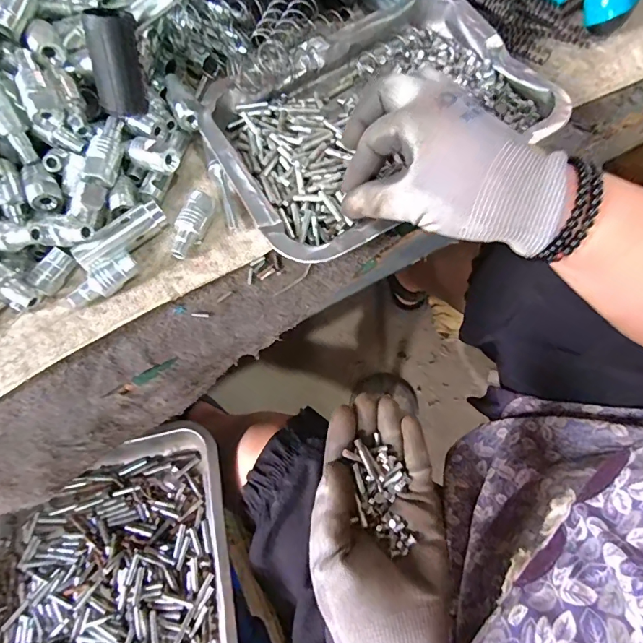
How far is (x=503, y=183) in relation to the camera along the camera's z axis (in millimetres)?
229

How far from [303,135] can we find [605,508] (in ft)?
1.034

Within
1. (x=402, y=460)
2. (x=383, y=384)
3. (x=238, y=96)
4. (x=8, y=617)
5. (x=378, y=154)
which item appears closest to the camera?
(x=378, y=154)

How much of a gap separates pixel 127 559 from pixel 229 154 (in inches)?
14.70

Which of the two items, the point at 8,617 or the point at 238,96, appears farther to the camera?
the point at 8,617

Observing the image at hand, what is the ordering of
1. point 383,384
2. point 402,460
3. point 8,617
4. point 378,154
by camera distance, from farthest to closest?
point 383,384
point 8,617
point 402,460
point 378,154

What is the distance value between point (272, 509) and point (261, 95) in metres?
0.350

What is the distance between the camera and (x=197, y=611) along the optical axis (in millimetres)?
381

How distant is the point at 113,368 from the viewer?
11.77 inches

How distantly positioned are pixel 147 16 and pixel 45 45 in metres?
0.081

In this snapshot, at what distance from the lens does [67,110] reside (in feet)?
1.043

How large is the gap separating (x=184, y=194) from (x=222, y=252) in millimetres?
69

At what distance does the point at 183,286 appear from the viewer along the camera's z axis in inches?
12.22

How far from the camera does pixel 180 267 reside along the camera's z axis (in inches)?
12.57

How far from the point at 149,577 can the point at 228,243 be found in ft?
1.026

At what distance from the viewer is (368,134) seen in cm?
27.0

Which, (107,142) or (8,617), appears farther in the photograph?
(8,617)

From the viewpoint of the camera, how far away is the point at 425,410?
0.845 meters

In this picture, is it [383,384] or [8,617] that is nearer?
[8,617]

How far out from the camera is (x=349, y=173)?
295 millimetres

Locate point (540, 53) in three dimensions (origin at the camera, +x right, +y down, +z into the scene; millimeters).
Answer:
(187, -229, 364)

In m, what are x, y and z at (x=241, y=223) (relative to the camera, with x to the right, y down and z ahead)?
(-0.063, -0.077, 0.334)

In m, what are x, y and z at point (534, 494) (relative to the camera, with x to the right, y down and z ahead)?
(0.176, 0.143, 0.351)
